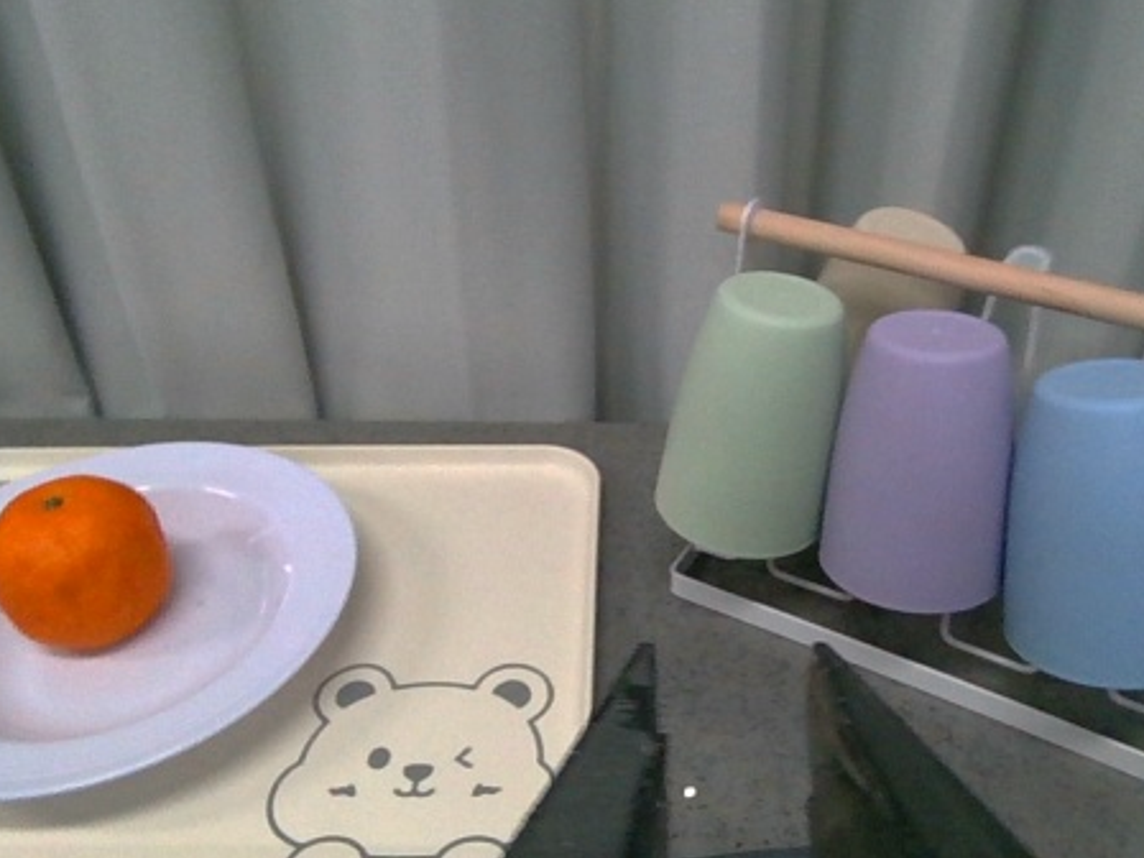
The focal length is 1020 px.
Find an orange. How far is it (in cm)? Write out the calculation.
Pixel: (77, 557)
Edges: (44, 482), (109, 643)
Size in pixels = √((109 − 44)² + (643 − 482)²) = 174 px
Real size ≈ 7.8 cm
Depth = focal length × real size ÷ size in pixels = 1020 × 7.8 ÷ 174 = 45.7 cm
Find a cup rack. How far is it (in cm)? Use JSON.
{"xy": [951, 657], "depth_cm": 45.8}
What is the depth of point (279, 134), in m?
0.553
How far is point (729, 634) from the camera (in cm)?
48.4
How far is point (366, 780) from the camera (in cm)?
41.2
